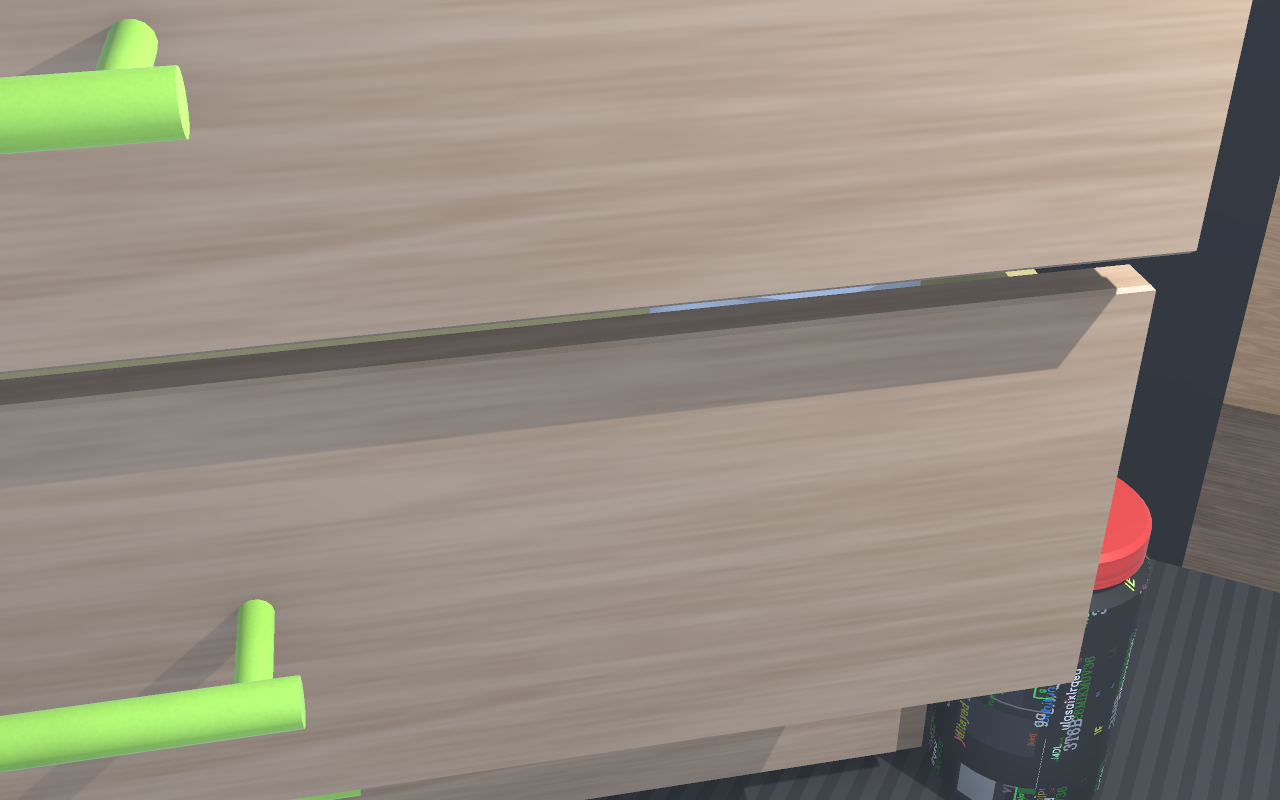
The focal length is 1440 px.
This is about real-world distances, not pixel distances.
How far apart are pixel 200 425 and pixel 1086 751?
13.72 inches

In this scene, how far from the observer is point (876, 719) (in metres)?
0.531

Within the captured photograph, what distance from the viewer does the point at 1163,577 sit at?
0.646 metres

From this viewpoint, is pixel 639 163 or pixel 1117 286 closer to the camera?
pixel 639 163

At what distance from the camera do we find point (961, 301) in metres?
0.315

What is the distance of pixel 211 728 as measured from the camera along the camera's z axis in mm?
289

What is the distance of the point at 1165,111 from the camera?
283mm

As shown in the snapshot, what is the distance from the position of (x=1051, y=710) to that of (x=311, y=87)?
352 mm

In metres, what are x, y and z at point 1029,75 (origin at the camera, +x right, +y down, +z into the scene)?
(0.074, -0.061, 0.273)

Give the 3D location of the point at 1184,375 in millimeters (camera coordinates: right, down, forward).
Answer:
(666, -30, 1768)

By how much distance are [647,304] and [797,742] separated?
0.290m

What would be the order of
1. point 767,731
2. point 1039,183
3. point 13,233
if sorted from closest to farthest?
1. point 13,233
2. point 1039,183
3. point 767,731

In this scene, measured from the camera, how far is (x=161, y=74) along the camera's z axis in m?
0.211

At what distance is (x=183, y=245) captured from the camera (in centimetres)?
25.9

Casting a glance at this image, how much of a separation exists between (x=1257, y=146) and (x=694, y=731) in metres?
1.448

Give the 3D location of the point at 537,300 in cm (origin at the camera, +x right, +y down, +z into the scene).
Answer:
(-2.0, -1.9, 27.9)

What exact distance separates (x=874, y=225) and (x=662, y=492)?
0.079m

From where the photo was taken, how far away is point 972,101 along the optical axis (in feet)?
0.899

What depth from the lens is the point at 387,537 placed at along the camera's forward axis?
316 mm

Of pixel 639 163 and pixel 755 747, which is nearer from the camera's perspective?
pixel 639 163

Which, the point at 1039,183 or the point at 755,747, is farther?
the point at 755,747

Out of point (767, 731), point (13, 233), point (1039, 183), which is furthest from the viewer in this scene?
point (767, 731)

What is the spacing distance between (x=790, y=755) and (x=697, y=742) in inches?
1.50
